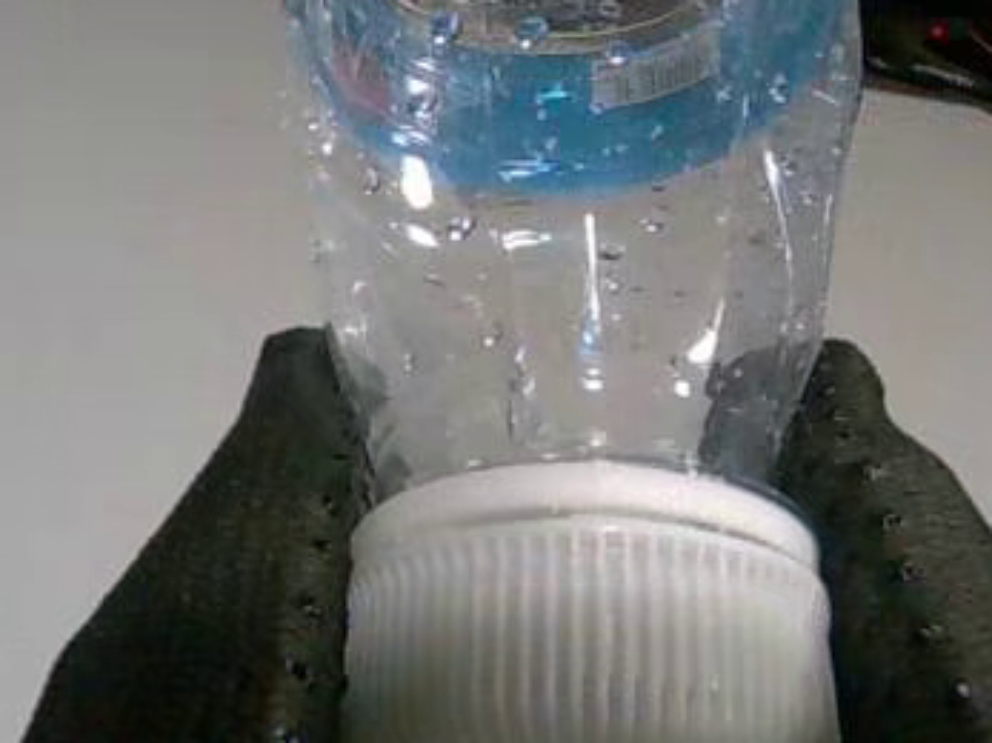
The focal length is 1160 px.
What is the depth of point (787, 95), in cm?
9.1
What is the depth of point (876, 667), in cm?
6.7
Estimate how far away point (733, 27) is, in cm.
9.2
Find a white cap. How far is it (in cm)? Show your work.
Location: (590, 658)
Endpoints: (347, 655), (830, 655)
Size in pixels = 830 − 347 = 483 px
True size ≈ 2.8 cm
Depth = focal length × true size / size in pixels = 1160 × 2.8 / 483 = 6.7 cm
